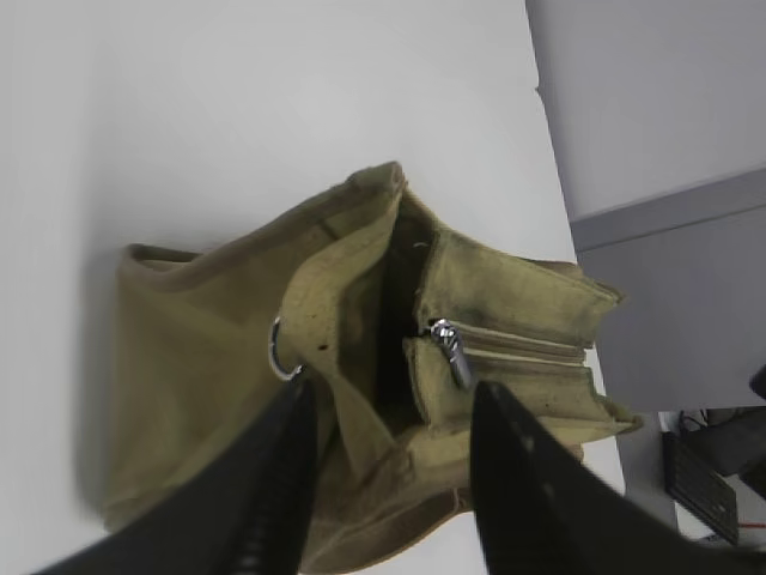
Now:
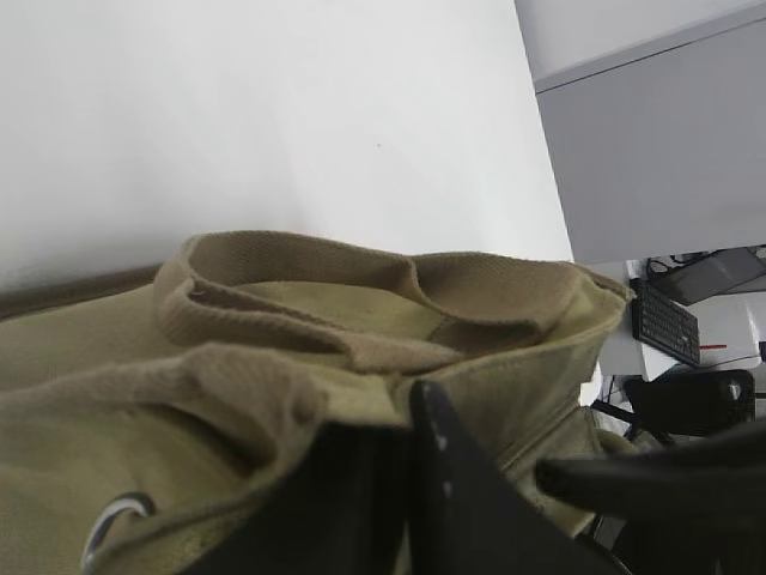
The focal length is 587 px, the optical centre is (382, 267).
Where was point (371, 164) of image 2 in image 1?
hidden
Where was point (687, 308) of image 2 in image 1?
[724, 479]
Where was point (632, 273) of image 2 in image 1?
[664, 426]
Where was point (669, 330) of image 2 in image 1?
[704, 494]
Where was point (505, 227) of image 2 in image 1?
hidden
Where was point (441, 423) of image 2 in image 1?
on the gripper
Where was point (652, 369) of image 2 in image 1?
[686, 529]
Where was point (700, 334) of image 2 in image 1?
[739, 511]
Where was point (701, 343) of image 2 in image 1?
[740, 520]
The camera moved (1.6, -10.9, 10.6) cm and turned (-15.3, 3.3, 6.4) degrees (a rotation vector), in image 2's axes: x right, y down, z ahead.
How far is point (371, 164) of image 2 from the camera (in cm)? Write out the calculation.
In image 1: hidden, so can't triangulate
Depth ≈ 44.3 cm
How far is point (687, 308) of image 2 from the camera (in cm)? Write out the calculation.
In image 1: (724, 479)
Lens distortion: small
Without the rotation = (724, 479) rotated by (15.3, -3.3, -6.4) degrees = (676, 277)
Shift in y = 277 - 308 = -31 px
Pixels from centre = 277 - 267 = 10 px
Depth = (focal length · move down - pixels from centre · move ahead) / shift = (587 · (-10.9) - 10 · 10.6) / (-31) = (-6398.3 - 106) / (-31) = -6504.3 / (-31) = 209.8 cm
